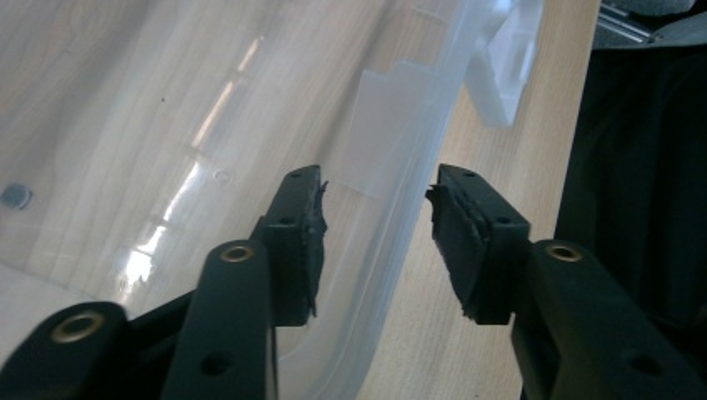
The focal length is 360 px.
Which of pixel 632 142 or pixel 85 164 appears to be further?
pixel 632 142

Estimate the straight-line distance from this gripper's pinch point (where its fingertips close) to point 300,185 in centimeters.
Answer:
2.1

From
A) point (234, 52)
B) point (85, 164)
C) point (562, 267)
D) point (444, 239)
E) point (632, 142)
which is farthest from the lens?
point (632, 142)

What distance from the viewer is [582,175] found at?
0.771 feet

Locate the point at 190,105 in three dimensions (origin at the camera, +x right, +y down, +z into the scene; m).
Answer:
(-0.084, -0.048, 0.185)

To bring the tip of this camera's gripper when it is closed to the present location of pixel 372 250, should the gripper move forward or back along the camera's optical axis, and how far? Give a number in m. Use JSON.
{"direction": "forward", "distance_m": 0.069}

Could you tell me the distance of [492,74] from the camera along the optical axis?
12.1 centimetres

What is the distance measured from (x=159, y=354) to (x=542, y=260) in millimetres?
74

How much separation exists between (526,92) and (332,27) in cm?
12.0

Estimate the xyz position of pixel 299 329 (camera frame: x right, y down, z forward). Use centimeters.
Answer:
(-2.5, 5.8, 16.3)

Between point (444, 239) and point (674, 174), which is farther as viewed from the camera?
point (674, 174)

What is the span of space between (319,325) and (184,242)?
7.3cm

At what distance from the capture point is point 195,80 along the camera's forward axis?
7.45 inches

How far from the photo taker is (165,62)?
19.0cm

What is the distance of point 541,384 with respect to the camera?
65 mm

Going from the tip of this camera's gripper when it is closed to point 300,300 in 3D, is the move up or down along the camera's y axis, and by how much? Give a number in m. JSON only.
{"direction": "down", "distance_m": 0.027}

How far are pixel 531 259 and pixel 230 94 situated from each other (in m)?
0.168

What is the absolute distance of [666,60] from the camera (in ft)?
0.876

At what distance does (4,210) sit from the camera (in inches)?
6.35

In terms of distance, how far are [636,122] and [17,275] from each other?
351mm

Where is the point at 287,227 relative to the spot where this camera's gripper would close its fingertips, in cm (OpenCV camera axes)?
(-1.9, 1.1, -3.0)

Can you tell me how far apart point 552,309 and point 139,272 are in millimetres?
165

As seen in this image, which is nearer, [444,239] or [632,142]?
[444,239]

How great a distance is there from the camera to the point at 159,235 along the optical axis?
0.166 m

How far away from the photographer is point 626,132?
23.5 centimetres

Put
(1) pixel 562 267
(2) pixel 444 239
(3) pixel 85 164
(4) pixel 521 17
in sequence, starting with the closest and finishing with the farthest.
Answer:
(1) pixel 562 267
(2) pixel 444 239
(4) pixel 521 17
(3) pixel 85 164

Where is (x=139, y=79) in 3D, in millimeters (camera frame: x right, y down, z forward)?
(-111, -63, 186)
